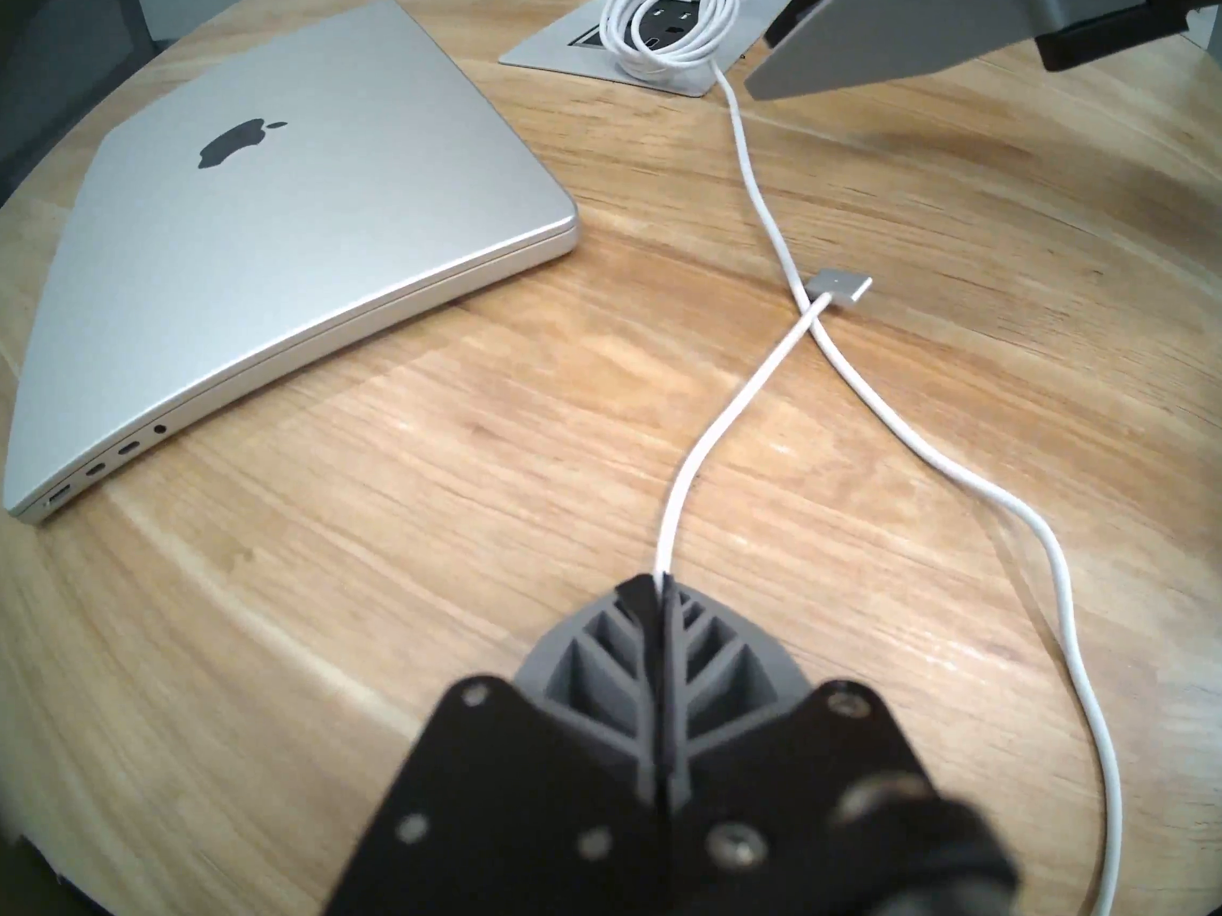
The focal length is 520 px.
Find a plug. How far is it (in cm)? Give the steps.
Location: (840, 285)
Edge pixels: (805, 282), (864, 292)
Size in the image = √((864 − 805)² + (292 − 282)²) = 60 px
Real size ≈ 1.9 cm
Distance = focal length × real size / size in the image = 520 × 1.9 / 60 = 16.5 cm
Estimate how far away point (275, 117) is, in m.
0.206
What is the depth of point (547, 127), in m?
0.219
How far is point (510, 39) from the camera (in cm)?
27.2
